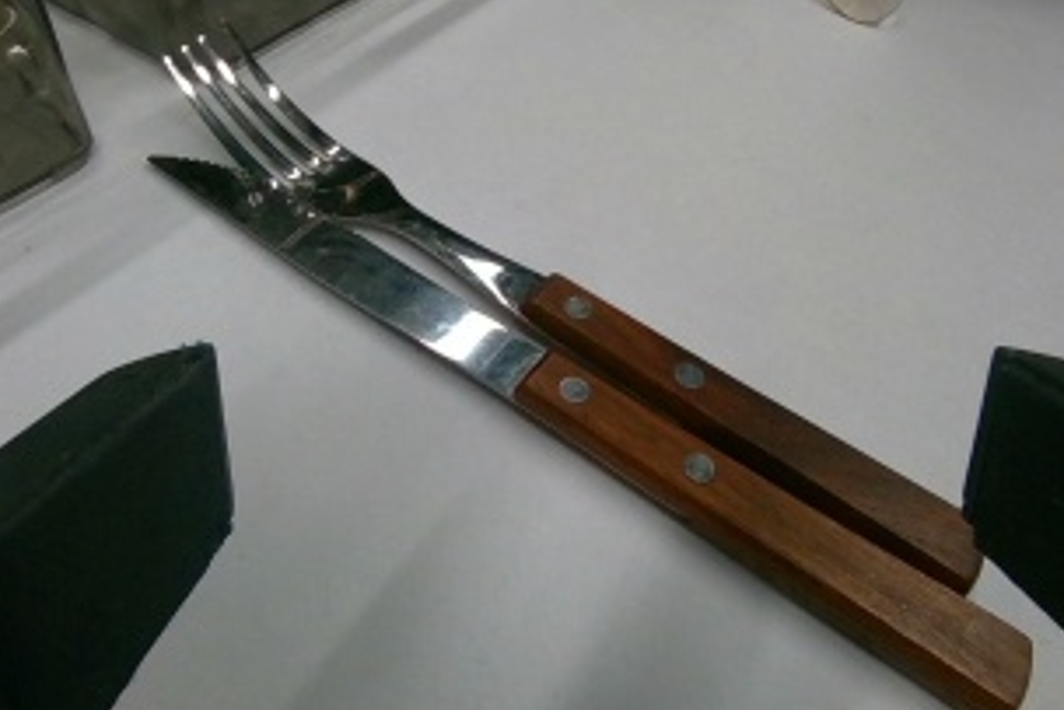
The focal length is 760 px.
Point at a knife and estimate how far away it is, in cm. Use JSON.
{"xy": [911, 620], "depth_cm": 12.6}
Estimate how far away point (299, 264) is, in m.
0.165
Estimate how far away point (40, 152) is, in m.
0.169
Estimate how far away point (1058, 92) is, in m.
0.267
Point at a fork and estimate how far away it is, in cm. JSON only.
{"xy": [295, 159], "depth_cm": 18.7}
